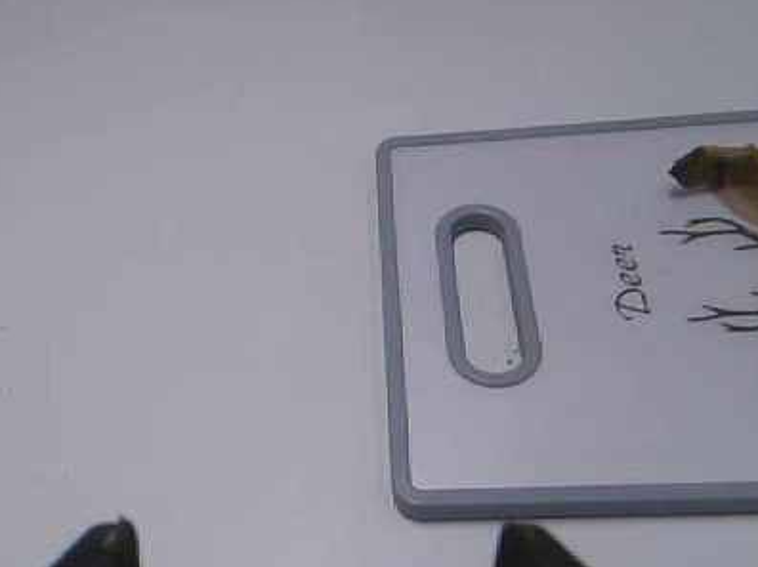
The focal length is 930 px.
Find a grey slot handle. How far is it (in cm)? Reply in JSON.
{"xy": [474, 218], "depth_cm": 46.5}
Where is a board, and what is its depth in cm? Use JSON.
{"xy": [619, 399], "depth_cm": 38.8}
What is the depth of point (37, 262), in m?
0.488
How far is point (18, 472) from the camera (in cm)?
40.6
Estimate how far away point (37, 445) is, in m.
0.413
